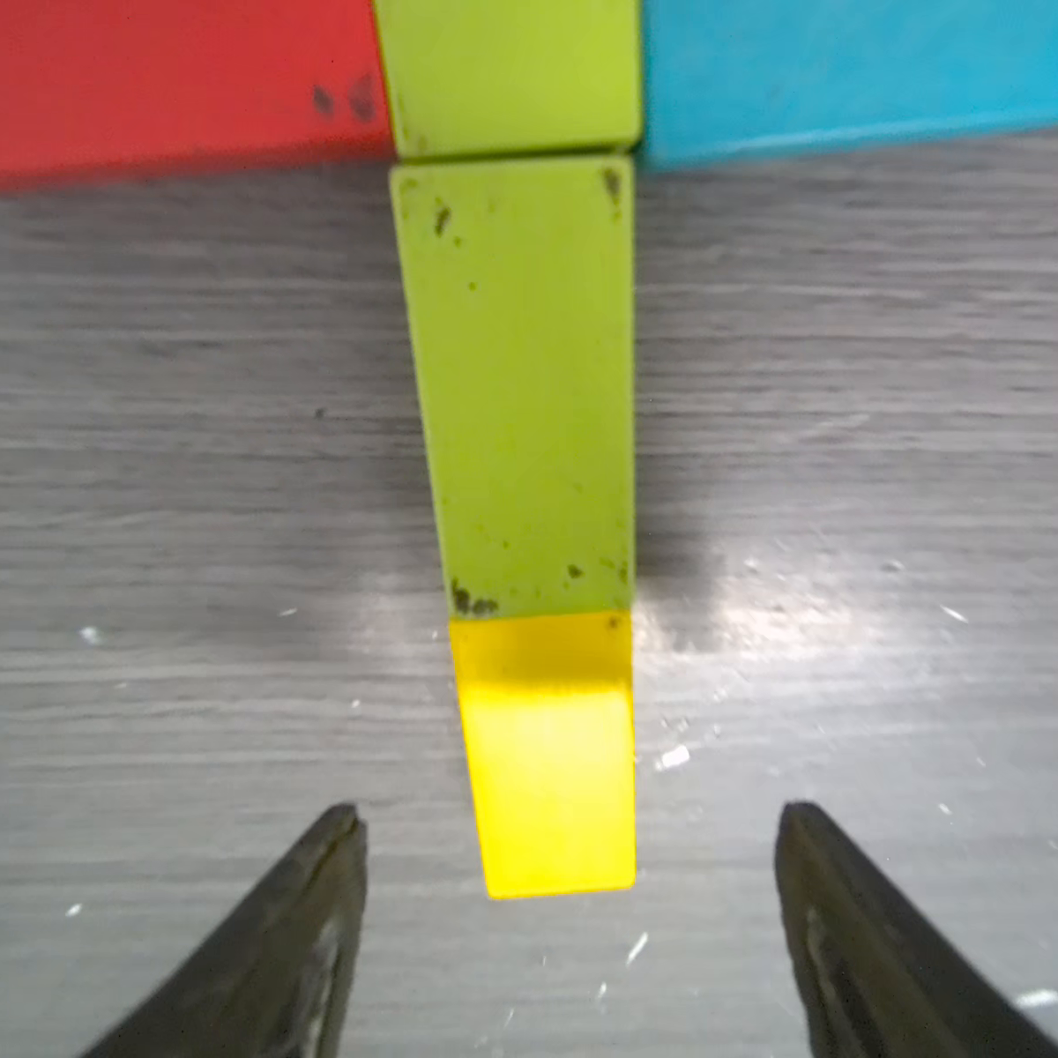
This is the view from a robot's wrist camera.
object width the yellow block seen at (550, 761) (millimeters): 29
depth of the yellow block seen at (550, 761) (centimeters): 10.3
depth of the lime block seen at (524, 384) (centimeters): 8.2
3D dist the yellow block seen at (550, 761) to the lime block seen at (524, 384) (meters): 0.061
